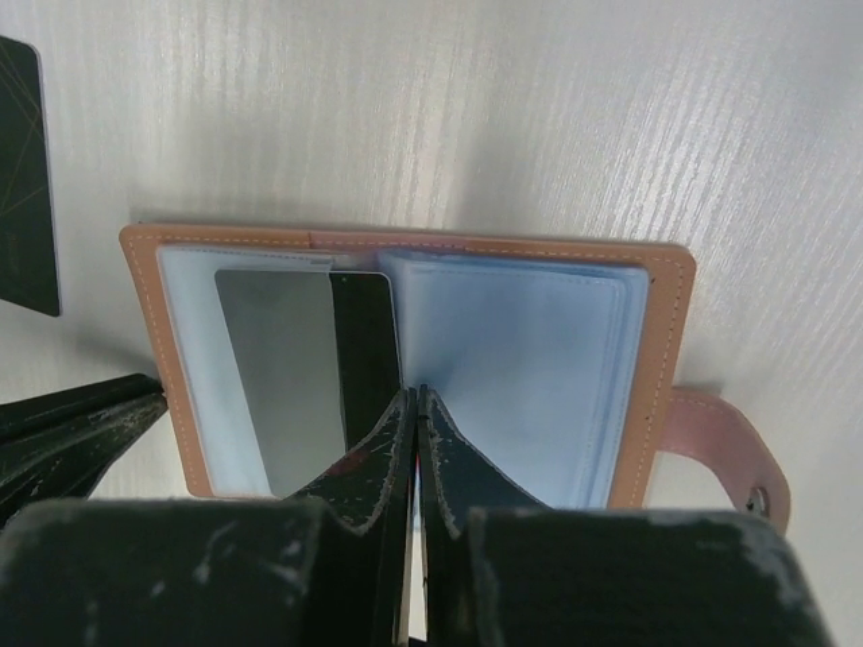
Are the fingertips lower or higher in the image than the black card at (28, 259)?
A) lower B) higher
A
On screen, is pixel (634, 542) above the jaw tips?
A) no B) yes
A
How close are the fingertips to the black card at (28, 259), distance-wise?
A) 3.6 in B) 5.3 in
B
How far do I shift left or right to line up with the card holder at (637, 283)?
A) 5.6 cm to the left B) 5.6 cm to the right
B
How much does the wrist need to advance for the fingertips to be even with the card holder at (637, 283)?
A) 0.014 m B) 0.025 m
A
